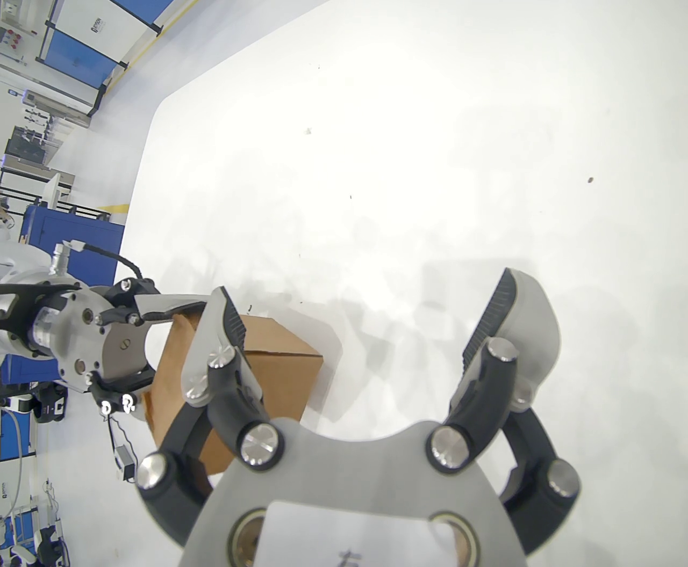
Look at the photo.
**Question:** Could you check which is nearer to the camera, the surface at (x=382, y=399) or the surface at (x=185, y=174)?
[A] the surface at (x=382, y=399)
[B] the surface at (x=185, y=174)
**Answer:** A

**Question:** Between the surface at (x=382, y=399) and the surface at (x=371, y=370), what's the distance? Answer in millimeters.
**Answer:** 22 millimeters.

**Question:** Give the depth of the surface at (x=509, y=64) relative to the camera.
[A] 184 millimeters
[B] 355 millimeters
**Answer:** A

**Question:** Which is more close to camera, the surface at (x=454, y=389) or the surface at (x=598, y=335)?
[A] the surface at (x=598, y=335)
[B] the surface at (x=454, y=389)
**Answer:** A

**Question:** Depth of the surface at (x=297, y=264) from the viewer?
[A] 856 millimeters
[B] 262 millimeters
[C] 474 millimeters
[D] 145 millimeters
**Answer:** B

**Question:** depth from camera for the surface at (x=371, y=370)
[A] 95 millimeters
[B] 440 millimeters
[C] 205 millimeters
[D] 944 millimeters
**Answer:** C

